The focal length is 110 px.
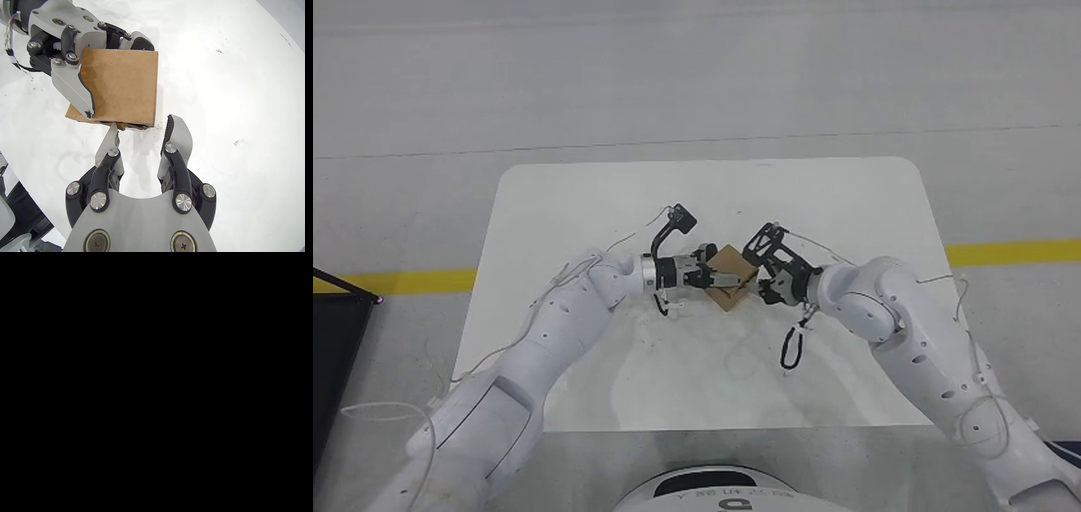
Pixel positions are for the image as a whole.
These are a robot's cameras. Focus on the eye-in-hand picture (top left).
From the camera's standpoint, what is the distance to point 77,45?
107mm

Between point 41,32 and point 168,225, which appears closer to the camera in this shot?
point 168,225

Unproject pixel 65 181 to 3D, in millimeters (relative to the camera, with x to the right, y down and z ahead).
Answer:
(-138, 104, 206)

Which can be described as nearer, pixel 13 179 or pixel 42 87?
pixel 42 87

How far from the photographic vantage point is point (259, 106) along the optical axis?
17.9 centimetres

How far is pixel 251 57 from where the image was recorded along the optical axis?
0.181m

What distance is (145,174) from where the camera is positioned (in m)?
0.194

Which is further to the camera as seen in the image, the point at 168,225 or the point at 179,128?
the point at 179,128

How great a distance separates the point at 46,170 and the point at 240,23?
1.480 feet

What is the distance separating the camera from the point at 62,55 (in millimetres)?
97

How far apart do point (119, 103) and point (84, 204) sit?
0.081 m

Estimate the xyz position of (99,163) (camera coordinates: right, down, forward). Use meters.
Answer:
(-0.031, 0.028, 0.082)

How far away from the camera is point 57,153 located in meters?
0.208

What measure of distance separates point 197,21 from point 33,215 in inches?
35.14

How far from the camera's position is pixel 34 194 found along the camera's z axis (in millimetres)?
212

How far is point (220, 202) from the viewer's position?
0.183 metres

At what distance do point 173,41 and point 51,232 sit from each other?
0.911 m

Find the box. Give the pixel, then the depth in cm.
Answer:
(123,86), 11.3 cm
